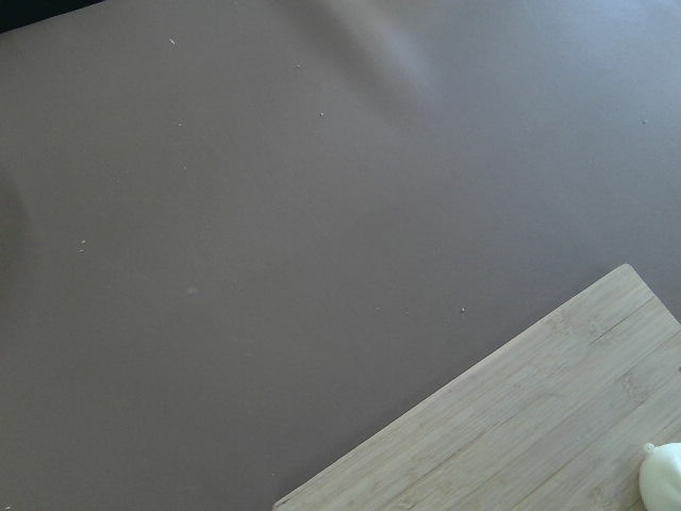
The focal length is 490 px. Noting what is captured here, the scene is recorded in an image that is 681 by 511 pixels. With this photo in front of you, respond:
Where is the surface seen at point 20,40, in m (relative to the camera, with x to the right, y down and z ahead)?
(-0.290, -0.197, 0.446)

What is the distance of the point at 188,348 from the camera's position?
0.36 metres

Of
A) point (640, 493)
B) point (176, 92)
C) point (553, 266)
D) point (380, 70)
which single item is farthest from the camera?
point (380, 70)

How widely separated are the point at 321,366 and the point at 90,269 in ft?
0.62

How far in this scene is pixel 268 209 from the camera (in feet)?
1.34

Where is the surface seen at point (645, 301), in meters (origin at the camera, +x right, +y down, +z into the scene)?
(0.245, 0.035, 0.398)

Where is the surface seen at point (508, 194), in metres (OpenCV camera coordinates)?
(0.147, -0.056, 0.436)

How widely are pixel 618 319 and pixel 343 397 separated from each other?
0.23 metres

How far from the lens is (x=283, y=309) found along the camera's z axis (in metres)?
0.38

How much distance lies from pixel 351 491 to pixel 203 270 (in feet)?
0.63

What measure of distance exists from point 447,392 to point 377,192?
0.17 m

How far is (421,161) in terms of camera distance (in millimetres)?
440

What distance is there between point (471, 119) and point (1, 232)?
0.41 meters

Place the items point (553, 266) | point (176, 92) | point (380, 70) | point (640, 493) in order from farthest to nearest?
point (380, 70)
point (176, 92)
point (553, 266)
point (640, 493)

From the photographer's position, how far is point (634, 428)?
35.9cm

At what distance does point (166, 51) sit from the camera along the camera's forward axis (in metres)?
0.46

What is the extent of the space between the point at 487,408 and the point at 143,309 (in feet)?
0.86

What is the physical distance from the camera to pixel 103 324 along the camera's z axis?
360 millimetres

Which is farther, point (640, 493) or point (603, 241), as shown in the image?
point (603, 241)

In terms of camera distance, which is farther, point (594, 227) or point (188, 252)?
point (594, 227)

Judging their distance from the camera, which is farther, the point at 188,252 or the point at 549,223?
the point at 549,223

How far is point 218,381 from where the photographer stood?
13.91 inches

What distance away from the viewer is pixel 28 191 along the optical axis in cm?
39.3
